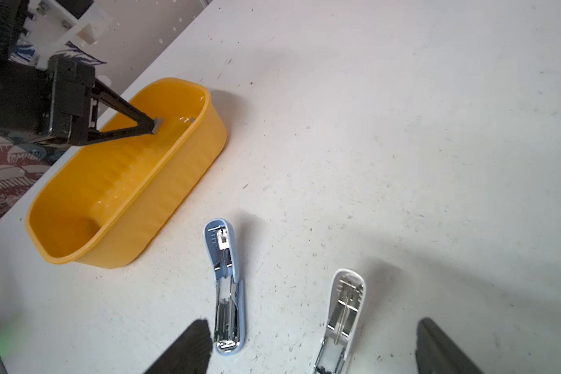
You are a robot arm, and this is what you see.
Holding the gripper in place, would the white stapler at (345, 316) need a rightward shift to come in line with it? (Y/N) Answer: N
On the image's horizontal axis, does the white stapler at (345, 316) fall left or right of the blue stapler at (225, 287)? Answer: Right
